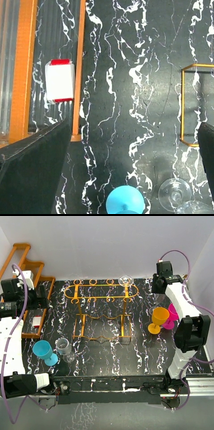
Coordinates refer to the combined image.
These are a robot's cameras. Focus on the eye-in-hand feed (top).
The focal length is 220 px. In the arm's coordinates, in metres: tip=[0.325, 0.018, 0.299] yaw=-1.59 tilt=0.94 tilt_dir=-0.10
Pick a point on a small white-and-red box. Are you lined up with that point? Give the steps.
Small white-and-red box: pixel (59, 81)
Where the gripper would land if lowered straight down: (120, 117)
Offset right in the image ≈ -0.113 m
Offset up in the image ≈ 0.067 m
Image right, in the arm's axes = (cos(yaw), sin(yaw)) = (cos(-1.59), sin(-1.59)) = (-0.019, -1.000)
Image up, in the arm's axes = (-sin(yaw), cos(yaw)) = (1.000, -0.019)
Move = offset right · image right + offset up · image up = -0.113 · (-0.019, -1.000) + 0.067 · (1.000, -0.019) = (0.069, 0.112) m
New position = tip + move = (0.325, 0.018) + (0.069, 0.112) = (0.394, 0.130) m
Distance to move = √(0.069² + 0.112²) = 0.132 m
Lined up (within 0.02 m)? 0.132 ≥ 0.02, so no
